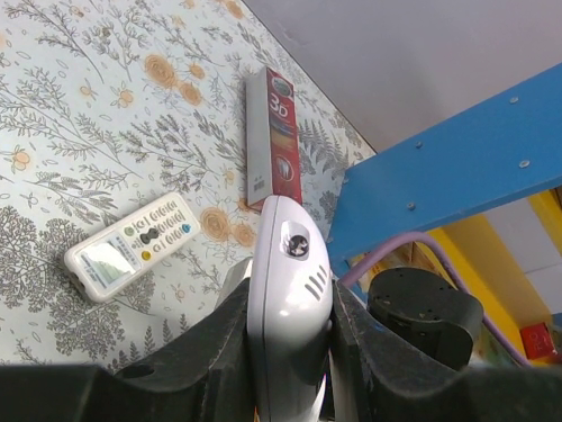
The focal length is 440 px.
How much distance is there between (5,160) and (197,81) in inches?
9.88

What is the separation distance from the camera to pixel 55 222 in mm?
361

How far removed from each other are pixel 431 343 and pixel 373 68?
0.586 meters

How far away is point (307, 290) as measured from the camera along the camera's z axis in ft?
0.324

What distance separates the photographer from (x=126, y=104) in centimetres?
45.5

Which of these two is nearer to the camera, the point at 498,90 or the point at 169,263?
the point at 169,263

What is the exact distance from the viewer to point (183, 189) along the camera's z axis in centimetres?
46.8

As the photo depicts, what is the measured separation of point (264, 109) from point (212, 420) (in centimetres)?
51.5

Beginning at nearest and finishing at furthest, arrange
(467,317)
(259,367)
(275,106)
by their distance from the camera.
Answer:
(259,367)
(467,317)
(275,106)

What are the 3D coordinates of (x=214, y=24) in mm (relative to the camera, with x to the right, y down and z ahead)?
(-89, -248, 606)

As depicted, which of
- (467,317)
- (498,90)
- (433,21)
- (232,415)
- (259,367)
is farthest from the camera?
(498,90)

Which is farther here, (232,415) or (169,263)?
(169,263)

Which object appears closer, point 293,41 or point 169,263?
point 169,263

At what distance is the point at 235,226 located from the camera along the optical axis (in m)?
0.503

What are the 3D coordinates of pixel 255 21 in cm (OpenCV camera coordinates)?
(-3.8, -28.5, 68.5)

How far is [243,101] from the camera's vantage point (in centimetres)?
59.4

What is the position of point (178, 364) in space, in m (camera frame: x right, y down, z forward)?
(-0.019, 0.028, 0.079)

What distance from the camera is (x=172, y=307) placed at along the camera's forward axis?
0.408m

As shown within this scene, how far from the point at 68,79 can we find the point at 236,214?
21.2cm

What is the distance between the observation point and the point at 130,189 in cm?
42.3

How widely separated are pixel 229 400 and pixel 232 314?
0.098 feet

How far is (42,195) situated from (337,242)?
1.196ft

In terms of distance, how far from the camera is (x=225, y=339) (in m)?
0.093
